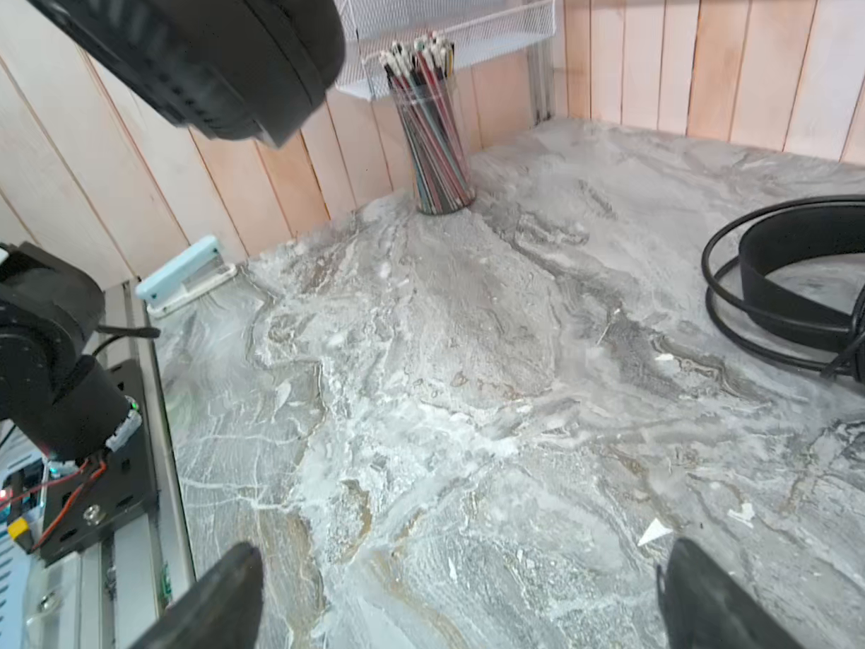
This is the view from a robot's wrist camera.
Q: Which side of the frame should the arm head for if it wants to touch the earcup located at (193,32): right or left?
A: left
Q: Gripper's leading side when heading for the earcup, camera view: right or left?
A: left
